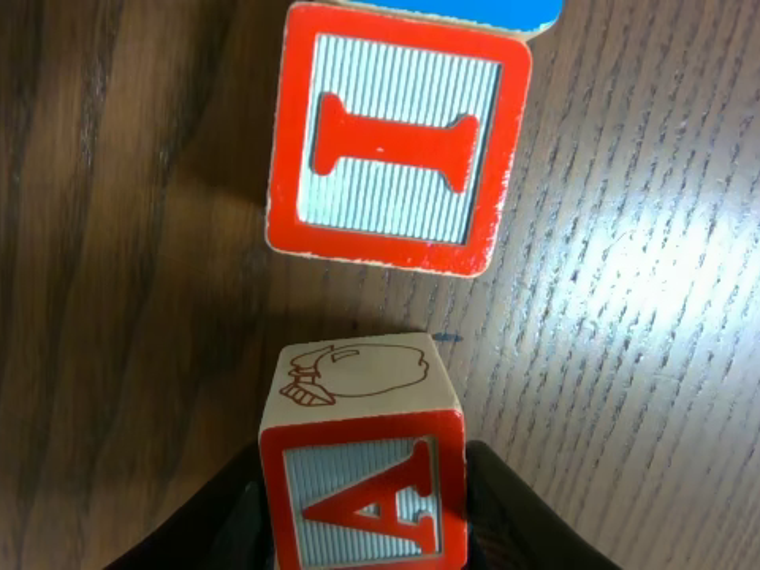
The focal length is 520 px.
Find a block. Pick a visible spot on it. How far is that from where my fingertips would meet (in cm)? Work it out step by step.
Where the fingertips would meet: at (357, 467), depth ≈ 9.5 cm
Block: at (364, 421), depth ≈ 7.6 cm
Ahead = object depth - fingertip depth = 7.6 - 9.5 = -1.9 cm
Right of the fingertips ≈ 0.1 cm
Down from the fingertips ≈ -1.4 cm
Distance = sqrt(ahead^2 + right^2 + down^2) = sqrt((-1.9)^2 + 0.1^2 + (-1.4)^2) = 2.4 cm
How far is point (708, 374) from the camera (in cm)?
10.8
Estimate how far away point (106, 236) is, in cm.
9.5
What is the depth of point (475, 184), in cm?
6.5
